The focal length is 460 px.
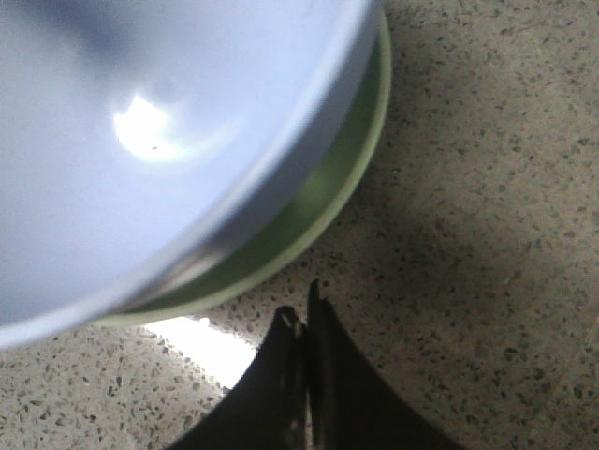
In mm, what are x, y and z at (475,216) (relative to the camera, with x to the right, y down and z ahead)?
(63, 1, 162)

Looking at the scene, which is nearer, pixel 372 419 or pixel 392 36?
pixel 372 419

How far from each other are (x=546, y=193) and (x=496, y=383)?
67mm

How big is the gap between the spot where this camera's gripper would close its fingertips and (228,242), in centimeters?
4.1

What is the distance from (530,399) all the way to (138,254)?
0.13 m

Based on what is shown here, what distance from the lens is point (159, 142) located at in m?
0.16

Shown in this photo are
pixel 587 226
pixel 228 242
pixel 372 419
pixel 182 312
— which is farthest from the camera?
pixel 587 226

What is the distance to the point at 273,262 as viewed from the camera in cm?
13.2

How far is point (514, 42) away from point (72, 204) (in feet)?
0.55

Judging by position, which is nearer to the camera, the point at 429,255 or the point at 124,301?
the point at 124,301

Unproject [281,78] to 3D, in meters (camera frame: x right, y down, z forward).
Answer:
(-0.005, -0.040, 0.137)

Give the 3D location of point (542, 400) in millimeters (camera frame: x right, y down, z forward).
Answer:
(77, 58, 145)

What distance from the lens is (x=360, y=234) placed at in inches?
6.46

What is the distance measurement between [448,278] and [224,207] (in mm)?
102

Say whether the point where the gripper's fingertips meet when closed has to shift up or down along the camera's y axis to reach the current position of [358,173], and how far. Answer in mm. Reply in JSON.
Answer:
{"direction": "up", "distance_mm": 43}

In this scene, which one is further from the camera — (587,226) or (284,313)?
(587,226)

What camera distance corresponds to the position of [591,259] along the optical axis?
15.4 cm

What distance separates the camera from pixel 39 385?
0.531 ft

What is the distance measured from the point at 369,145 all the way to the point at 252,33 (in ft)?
0.17

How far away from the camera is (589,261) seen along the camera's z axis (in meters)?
0.15

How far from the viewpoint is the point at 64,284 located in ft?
0.38

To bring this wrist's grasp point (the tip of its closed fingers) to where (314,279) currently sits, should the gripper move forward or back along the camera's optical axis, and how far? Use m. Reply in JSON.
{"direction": "forward", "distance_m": 0.045}

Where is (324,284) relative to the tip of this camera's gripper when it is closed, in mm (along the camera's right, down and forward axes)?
(7, -7, 44)

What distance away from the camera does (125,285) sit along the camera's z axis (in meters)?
0.09

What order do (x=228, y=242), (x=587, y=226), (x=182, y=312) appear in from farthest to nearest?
(x=587, y=226) → (x=182, y=312) → (x=228, y=242)

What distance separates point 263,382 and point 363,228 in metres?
0.09

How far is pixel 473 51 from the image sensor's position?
17.8cm
